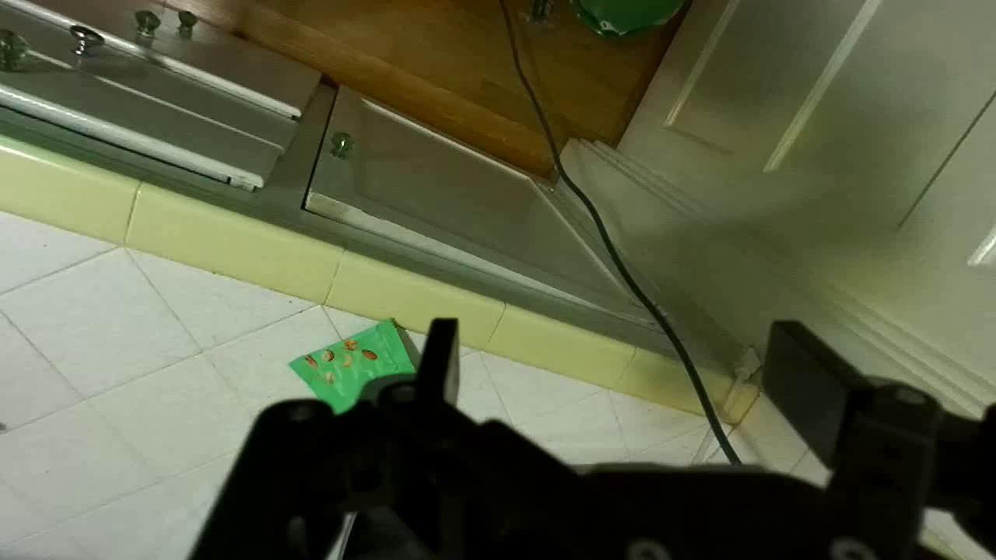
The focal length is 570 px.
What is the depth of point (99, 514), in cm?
55.4
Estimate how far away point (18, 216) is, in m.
0.42
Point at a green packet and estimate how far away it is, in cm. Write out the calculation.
Position in the image: (368, 356)
Endpoints: (311, 389), (405, 347)
Size in pixels = √((405 - 311)² + (389 - 347)²) = 103 px
Actual size ≈ 9.8 cm
Distance from the camera = focal length · actual size / size in pixels = 570 · 9.8 / 103 = 54.2 cm
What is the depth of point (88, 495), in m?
0.54
